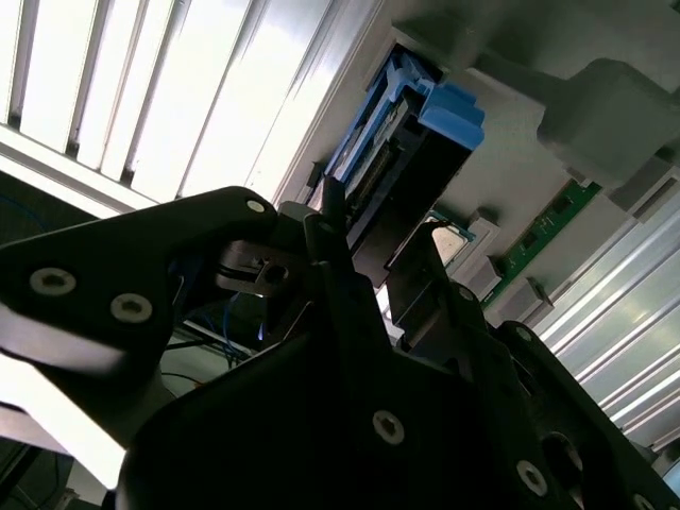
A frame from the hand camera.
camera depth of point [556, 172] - 261 mm
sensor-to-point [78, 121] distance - 279 mm
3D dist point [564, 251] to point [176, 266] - 276 mm
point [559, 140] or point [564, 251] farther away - Point [564, 251]
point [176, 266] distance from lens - 86 mm
